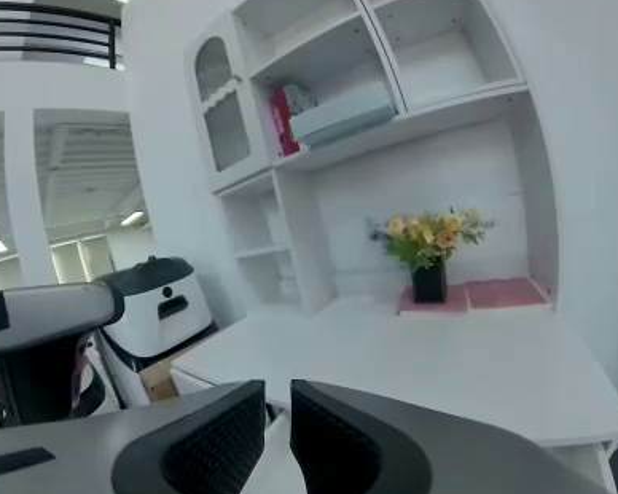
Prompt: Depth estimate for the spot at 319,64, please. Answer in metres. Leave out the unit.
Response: 0.692

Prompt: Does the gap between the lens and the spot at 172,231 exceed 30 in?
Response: yes

